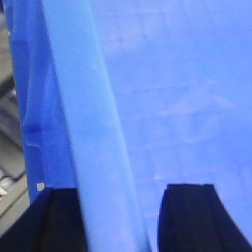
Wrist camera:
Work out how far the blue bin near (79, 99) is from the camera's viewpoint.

approx. 102 millimeters

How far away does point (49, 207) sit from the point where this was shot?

approx. 104 millimeters

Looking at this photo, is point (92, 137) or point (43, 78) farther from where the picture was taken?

point (43, 78)

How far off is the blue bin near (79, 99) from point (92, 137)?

approx. 10 millimeters

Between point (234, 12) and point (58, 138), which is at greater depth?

point (234, 12)

